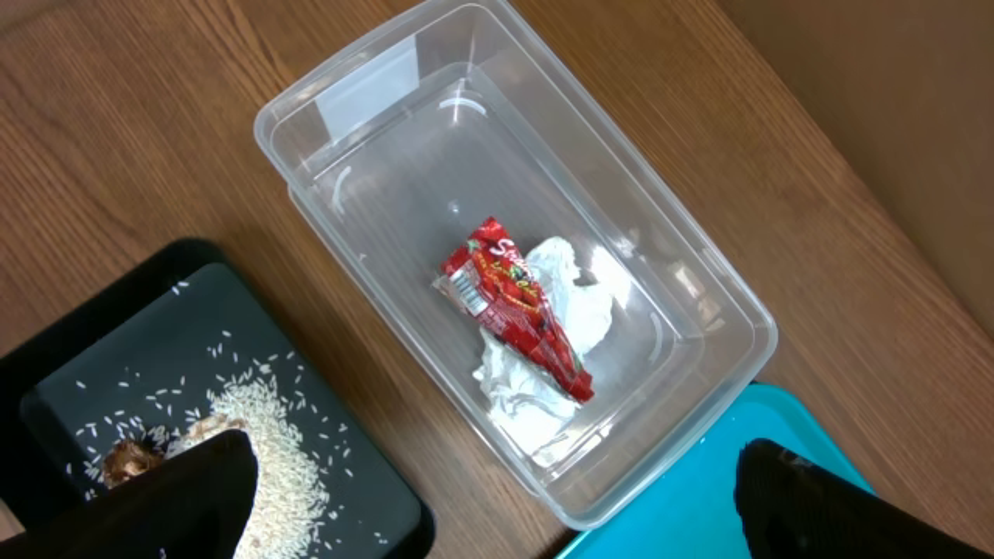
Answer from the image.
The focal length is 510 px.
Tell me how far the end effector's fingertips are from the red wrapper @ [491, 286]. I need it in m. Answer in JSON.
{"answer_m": 0.244}

